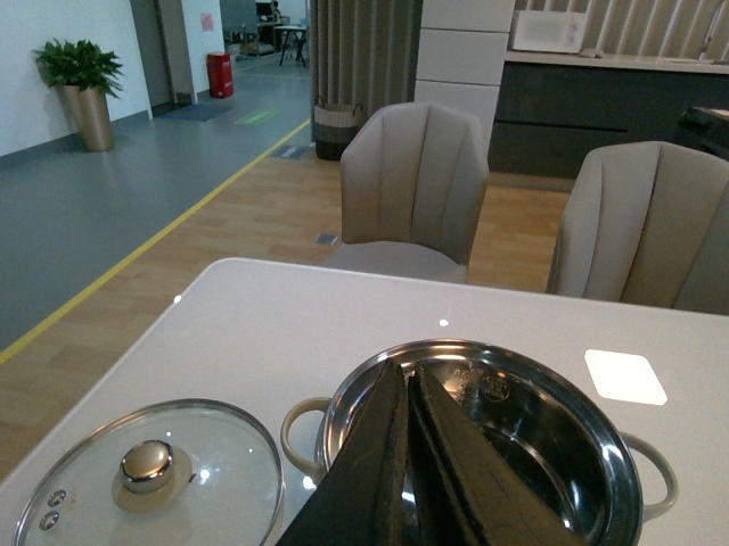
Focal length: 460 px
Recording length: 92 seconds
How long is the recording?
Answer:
92 seconds
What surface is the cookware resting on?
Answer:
It is resting on a white tabletop with a rounded corner.
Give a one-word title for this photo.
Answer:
Cookware
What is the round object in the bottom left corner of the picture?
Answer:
A glass lid with a metal knob
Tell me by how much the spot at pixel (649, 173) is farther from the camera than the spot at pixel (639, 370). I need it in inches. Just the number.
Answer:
18.4
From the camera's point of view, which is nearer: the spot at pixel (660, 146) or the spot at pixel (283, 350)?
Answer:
spot at pixel (283, 350)
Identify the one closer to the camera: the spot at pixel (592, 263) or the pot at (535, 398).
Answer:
pot at (535, 398)
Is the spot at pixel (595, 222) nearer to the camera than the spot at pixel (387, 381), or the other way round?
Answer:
spot at pixel (387, 381)
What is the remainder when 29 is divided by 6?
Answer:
The remainder is 5, because 6 times 4 is 24 and 29 minus 24 is 5.
